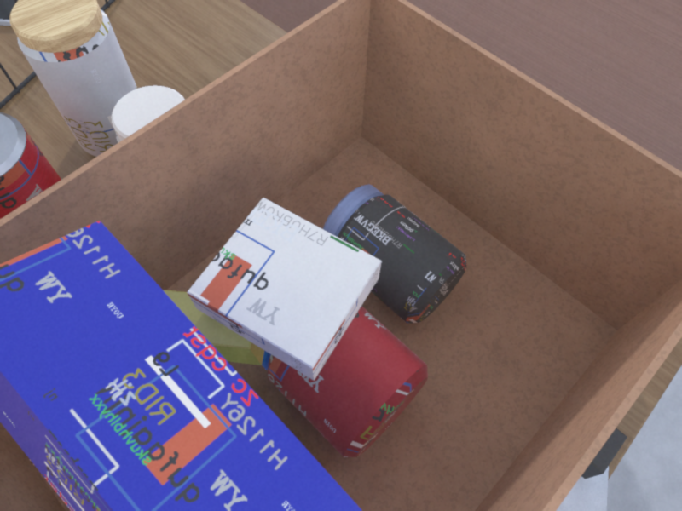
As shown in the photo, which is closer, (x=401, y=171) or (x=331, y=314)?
(x=331, y=314)

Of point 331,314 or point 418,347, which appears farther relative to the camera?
point 418,347

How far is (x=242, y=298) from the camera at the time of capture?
31.2 cm

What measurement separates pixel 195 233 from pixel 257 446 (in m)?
0.252

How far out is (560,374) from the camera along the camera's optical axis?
43.3 cm

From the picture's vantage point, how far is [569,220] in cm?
41.0

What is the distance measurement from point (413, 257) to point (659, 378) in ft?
0.743

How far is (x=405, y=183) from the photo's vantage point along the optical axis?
0.520 meters

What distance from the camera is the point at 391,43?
1.401 feet

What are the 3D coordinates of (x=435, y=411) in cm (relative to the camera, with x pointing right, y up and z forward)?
(7.2, -12.0, 41.8)

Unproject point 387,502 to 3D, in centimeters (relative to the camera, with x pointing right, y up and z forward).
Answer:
(3.3, -17.5, 38.7)

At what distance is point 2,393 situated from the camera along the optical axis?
217 millimetres

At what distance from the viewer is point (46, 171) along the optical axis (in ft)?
1.440

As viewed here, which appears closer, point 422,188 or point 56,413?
point 56,413

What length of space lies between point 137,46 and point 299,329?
0.461m

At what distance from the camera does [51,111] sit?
56.4 centimetres

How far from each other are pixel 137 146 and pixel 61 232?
70 mm
